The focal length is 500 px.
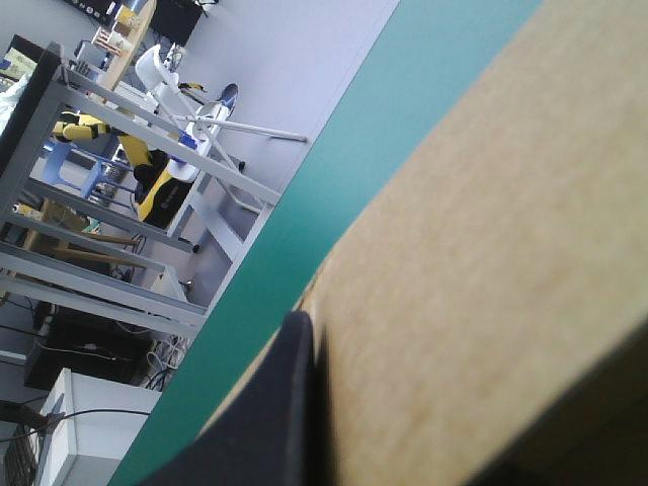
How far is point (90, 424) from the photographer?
4.165 feet

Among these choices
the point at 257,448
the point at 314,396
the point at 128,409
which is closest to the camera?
the point at 257,448

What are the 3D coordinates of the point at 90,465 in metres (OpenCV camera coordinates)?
(-0.527, 0.571, 1.166)

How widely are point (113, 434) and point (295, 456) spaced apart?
55.44 inches

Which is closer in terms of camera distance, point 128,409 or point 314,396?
point 314,396

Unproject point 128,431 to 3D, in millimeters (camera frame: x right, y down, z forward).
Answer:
(-492, 551, 1300)

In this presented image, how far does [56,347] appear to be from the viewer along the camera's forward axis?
1.799 metres

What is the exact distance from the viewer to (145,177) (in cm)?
311.5

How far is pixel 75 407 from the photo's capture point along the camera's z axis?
4.315ft

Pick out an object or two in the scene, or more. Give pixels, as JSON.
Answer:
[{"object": "board", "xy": [485, 254]}]

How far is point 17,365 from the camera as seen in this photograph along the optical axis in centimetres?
182.9

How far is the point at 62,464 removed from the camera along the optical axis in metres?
1.142

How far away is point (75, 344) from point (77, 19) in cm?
330.8

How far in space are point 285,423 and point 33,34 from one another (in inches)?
190.64

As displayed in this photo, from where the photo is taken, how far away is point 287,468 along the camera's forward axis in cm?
6.1

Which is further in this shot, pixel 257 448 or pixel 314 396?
pixel 314 396

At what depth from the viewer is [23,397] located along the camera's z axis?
1674 millimetres

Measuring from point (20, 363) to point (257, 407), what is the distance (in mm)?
2121
